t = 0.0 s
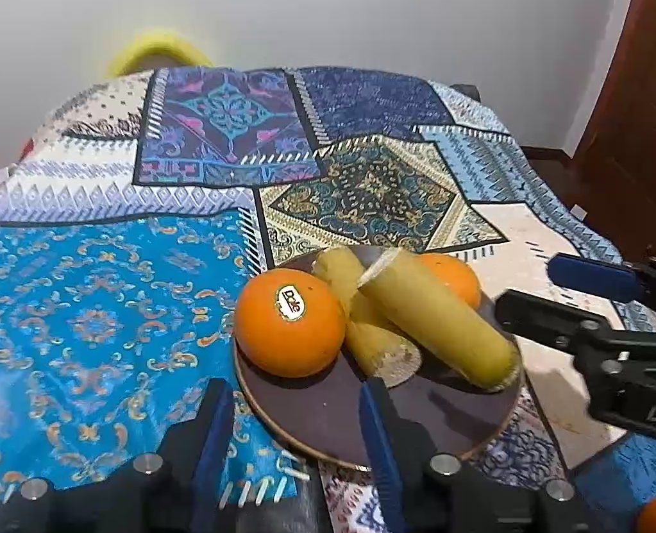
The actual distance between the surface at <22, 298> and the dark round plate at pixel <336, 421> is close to 229 mm.
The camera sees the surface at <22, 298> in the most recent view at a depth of 215 mm.
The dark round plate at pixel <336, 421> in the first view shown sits 214 mm from the camera.
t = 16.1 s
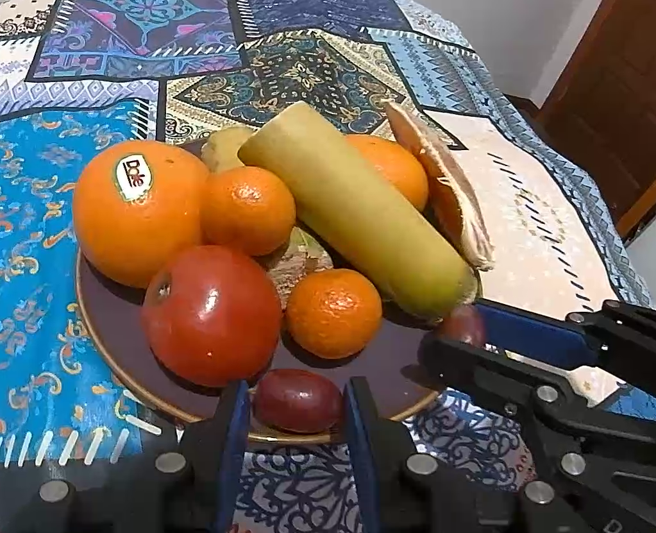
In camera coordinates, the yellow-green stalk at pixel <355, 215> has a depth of 147 mm.
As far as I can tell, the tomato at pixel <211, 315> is 114 mm from the camera.
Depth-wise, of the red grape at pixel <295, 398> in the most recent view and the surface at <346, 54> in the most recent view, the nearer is the red grape at pixel <295, 398> in the most recent view.
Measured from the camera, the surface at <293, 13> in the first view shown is 1056 mm away.
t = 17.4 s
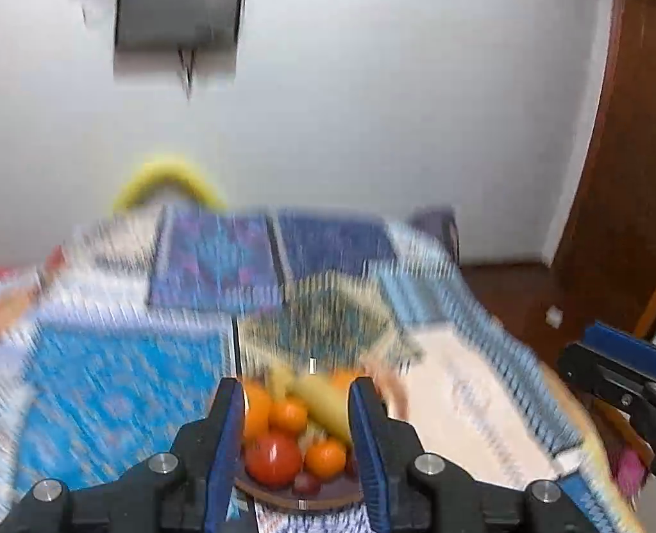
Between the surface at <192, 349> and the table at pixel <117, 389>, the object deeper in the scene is the surface at <192, 349>.
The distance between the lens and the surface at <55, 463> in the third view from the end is 163 mm.
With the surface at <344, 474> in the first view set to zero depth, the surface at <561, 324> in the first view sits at -66 mm.
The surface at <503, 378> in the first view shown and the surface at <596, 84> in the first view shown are 2185 mm apart.
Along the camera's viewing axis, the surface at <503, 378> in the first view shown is 218 mm out.
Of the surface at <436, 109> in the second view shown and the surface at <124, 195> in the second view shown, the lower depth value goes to the surface at <124, 195> in the second view shown.
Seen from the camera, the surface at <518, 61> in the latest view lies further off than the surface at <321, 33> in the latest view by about 277 mm.
